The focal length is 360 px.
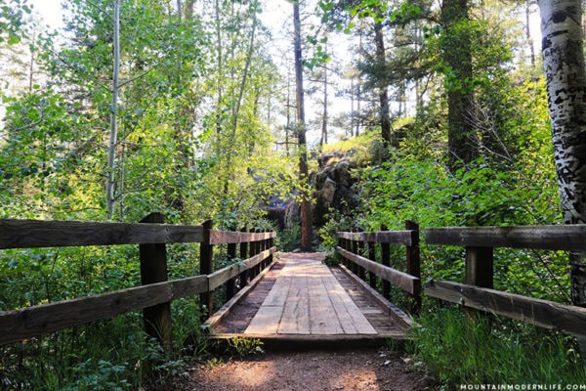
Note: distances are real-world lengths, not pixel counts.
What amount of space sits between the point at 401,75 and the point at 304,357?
1190 centimetres

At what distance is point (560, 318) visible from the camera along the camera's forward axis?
2113 mm

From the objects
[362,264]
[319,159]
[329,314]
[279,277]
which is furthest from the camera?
[319,159]

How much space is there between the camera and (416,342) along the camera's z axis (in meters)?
3.40

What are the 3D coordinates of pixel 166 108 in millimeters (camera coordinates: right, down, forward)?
(-2875, -1965, 8234)

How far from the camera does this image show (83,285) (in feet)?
12.1

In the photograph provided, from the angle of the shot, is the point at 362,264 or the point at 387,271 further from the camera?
the point at 362,264

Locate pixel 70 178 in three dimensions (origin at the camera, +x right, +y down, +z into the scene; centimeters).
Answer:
(-423, -33, 690)

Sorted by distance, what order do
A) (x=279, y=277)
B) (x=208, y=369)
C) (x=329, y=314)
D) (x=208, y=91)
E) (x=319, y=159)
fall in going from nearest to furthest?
1. (x=208, y=369)
2. (x=329, y=314)
3. (x=279, y=277)
4. (x=208, y=91)
5. (x=319, y=159)

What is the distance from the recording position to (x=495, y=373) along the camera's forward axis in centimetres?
229

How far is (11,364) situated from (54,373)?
17.6 inches

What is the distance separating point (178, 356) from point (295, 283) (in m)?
4.59

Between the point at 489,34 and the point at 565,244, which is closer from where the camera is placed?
the point at 565,244

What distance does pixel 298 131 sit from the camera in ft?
72.0

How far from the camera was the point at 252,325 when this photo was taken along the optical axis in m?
4.33

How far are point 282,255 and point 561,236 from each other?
1644 centimetres

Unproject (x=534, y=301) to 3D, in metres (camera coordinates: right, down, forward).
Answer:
(1.54, 0.67, 2.31)

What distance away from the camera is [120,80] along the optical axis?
858 cm

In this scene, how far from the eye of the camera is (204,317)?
4184 millimetres

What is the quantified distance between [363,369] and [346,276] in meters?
5.96

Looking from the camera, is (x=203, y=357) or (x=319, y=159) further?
(x=319, y=159)

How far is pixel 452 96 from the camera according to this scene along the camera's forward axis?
35.5 ft

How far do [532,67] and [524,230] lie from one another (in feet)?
79.1
